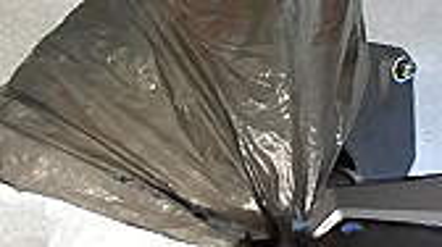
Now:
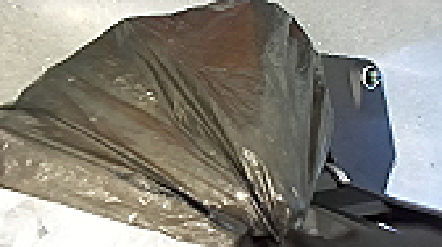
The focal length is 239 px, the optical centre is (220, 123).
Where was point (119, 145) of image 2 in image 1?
moved
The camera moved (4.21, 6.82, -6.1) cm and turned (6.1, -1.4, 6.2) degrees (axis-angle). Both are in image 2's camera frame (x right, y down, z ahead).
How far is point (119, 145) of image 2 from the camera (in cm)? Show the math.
In image 1: it moved, so can't triangulate
Depth by eye ~ 14.8 cm
